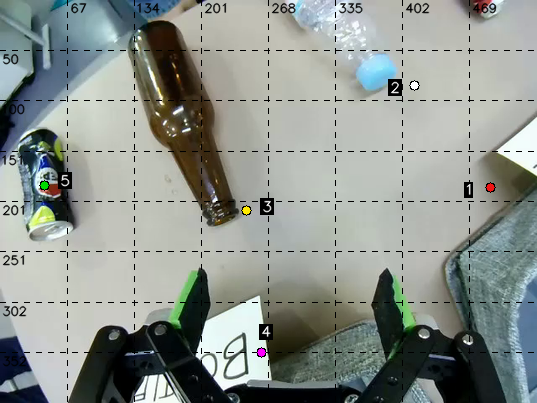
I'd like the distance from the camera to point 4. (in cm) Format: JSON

{"estimate_cm": 17.8}

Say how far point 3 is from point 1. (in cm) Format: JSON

{"estimate_cm": 21.6}

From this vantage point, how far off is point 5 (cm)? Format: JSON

{"estimate_cm": 24.5}

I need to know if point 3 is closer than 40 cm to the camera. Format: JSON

{"estimate": true}

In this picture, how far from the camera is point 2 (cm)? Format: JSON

{"estimate_cm": 23.4}

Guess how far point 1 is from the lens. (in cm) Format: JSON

{"estimate_cm": 21.7}

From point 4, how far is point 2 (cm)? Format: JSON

{"estimate_cm": 24.7}

